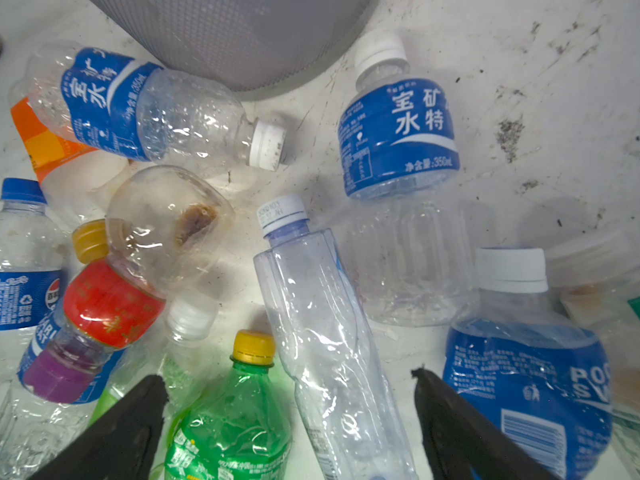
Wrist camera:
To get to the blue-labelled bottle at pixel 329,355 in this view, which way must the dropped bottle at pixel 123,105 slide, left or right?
right
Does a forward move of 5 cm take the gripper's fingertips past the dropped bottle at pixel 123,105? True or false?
false
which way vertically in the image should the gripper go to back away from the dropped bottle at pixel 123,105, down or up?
down
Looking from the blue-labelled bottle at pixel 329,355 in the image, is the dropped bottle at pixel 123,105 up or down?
up
